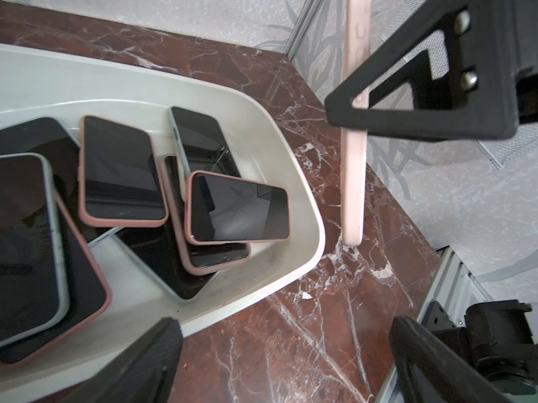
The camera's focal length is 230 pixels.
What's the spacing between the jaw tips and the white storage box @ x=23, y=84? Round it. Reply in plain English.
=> That's about 34 cm.
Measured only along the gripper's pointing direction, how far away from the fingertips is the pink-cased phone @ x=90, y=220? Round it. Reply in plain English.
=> About 11 cm.
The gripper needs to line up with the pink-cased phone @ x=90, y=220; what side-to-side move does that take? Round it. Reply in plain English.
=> My estimate is 17 cm left.
